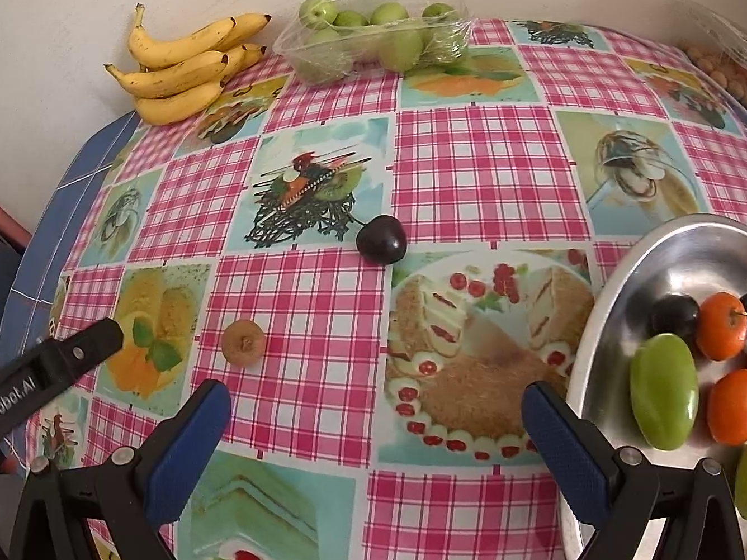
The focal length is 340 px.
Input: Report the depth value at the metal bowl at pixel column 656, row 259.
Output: Estimated at 12.9 cm.
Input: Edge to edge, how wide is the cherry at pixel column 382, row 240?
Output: 2.7 cm
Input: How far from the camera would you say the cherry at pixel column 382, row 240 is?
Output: 17.9 cm.
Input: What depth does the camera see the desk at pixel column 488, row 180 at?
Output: It's about 20.0 cm away.
